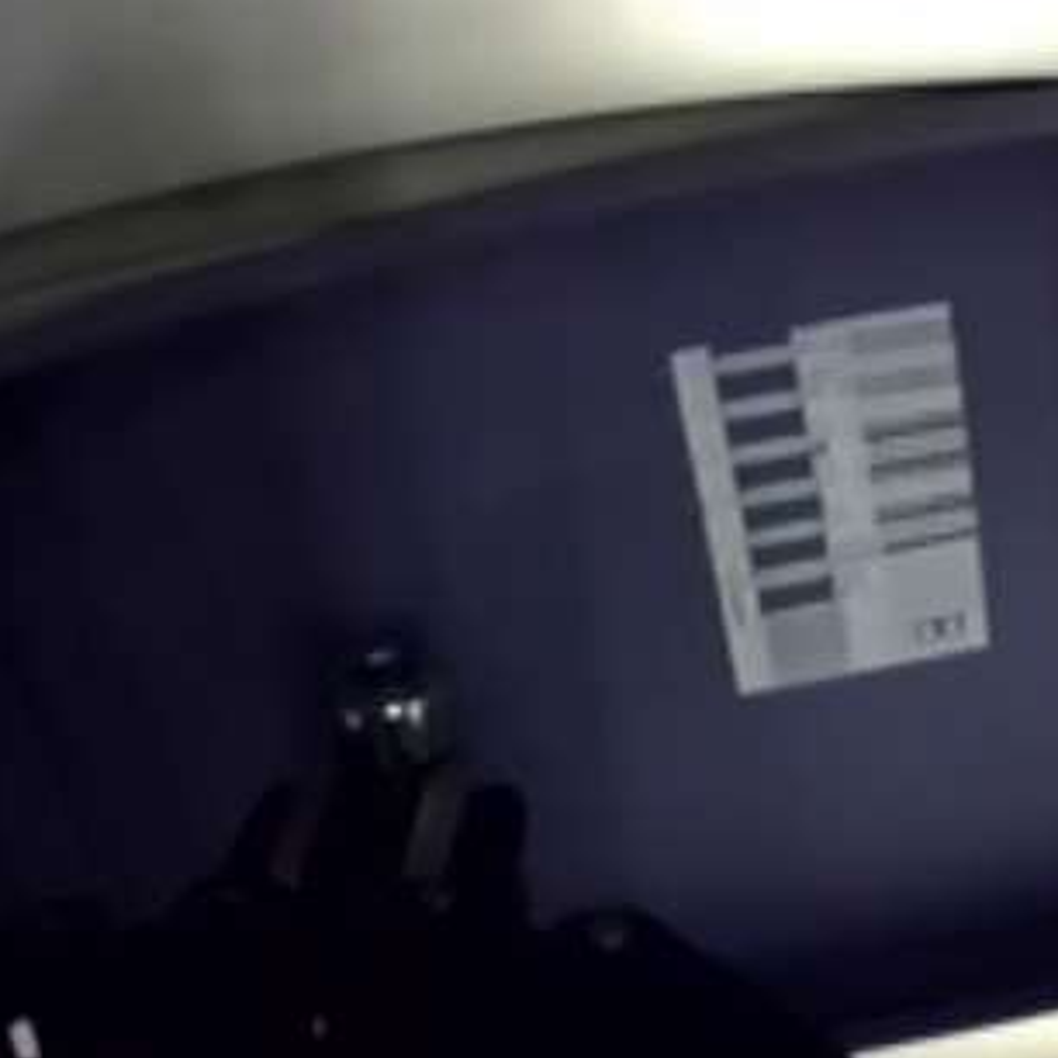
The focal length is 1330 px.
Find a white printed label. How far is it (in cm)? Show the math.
Location: (824, 416)
Edges: (704, 524), (969, 473)
Size in the image = √((969 - 704)² + (524 - 473)²) = 270 px
Actual size ≈ 3.6 cm
Depth = focal length · actual size / size in the image = 1330 · 3.6 / 270 = 17.7 cm
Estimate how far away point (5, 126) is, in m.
0.15
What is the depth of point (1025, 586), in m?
0.18
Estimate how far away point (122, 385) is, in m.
0.16
